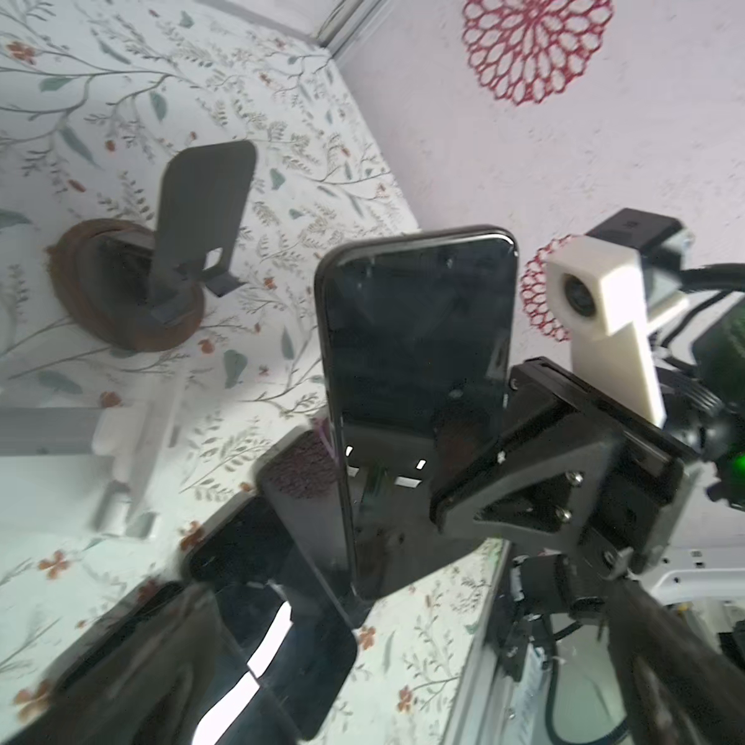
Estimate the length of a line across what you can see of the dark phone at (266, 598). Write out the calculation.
Actual size ≈ 14.5 cm
Edge pixels: (219, 527), (334, 699)
Size in pixels = √((334 - 219)² + (699 - 527)²) = 207 px
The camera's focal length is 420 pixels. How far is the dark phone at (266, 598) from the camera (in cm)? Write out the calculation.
Depth = focal length · actual size / size in pixels = 420 · 14.5 / 207 = 29.4 cm
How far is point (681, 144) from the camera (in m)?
0.565
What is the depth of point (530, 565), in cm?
53.1
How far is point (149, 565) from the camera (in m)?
0.247
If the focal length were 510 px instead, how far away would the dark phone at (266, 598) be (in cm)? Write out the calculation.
Depth = focal length · actual size / size in pixels = 510 · 14.5 / 207 = 35.7 cm
